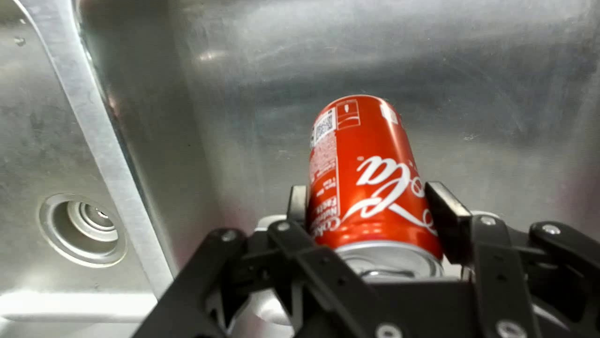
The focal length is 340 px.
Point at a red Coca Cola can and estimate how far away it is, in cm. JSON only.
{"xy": [369, 215], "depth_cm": 12.5}
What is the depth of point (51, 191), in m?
0.400
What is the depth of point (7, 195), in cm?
40.9
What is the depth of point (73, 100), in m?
0.197
